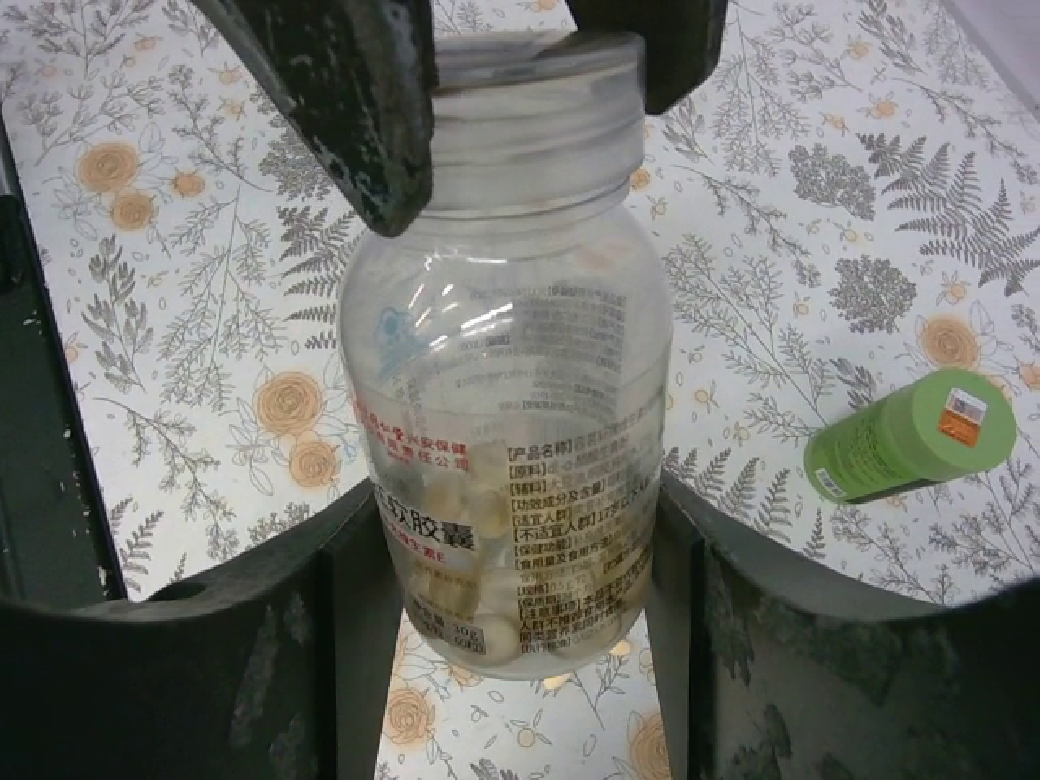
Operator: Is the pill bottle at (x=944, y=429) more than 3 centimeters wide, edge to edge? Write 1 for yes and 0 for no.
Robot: 1
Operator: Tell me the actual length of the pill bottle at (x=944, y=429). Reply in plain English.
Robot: End to end, the pill bottle at (x=944, y=429) spans about 11.1 centimeters.
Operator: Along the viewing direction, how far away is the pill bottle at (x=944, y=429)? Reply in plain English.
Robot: Relative to the camera, the pill bottle at (x=944, y=429) sits at a depth of 28.6 centimeters.
